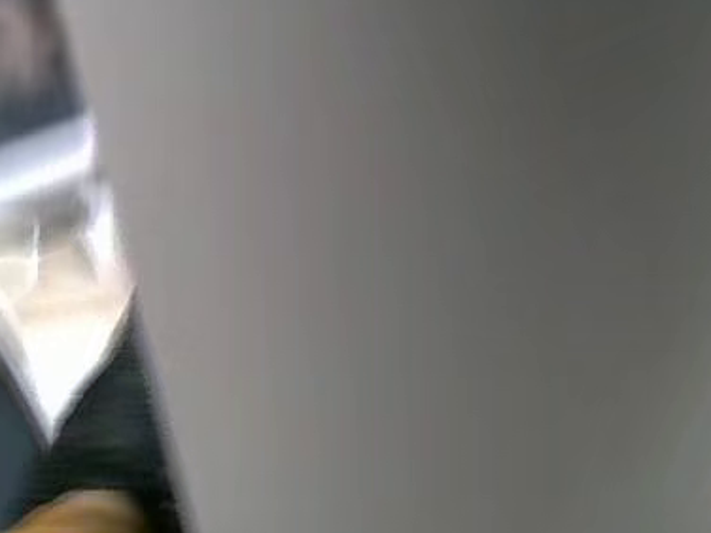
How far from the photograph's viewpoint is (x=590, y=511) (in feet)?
0.20

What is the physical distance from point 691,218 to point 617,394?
14 mm

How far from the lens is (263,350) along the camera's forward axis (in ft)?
0.18

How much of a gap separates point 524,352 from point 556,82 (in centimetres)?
1.9

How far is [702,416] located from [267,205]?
0.04 metres

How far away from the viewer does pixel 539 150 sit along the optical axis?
0.04 meters

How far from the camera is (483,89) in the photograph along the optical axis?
1.71 inches

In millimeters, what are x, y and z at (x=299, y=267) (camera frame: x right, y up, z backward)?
(-4, 0, -52)

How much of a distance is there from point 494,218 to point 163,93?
0.02 meters

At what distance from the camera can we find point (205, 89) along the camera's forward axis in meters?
0.05

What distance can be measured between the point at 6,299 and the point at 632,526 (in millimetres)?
368

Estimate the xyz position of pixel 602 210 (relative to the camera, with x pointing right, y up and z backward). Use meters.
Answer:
(0.015, 0.004, -0.047)

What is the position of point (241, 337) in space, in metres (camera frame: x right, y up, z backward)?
(-0.009, -0.005, -0.057)

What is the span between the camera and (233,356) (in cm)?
5.8

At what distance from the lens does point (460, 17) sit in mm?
42

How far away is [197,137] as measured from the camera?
1.93 inches

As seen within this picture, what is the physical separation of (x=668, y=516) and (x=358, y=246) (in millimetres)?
36

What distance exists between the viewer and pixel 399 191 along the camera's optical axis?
0.05 m
